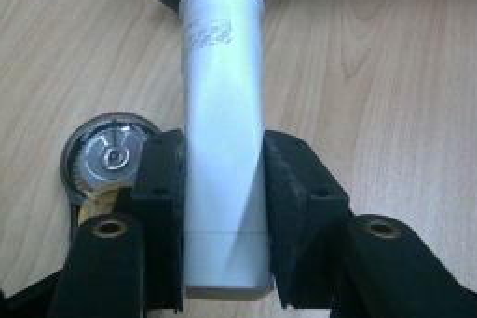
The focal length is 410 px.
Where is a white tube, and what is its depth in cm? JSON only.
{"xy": [220, 6], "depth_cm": 13.5}
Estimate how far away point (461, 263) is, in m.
0.168
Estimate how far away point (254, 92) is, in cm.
11.8
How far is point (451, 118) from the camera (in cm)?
20.3
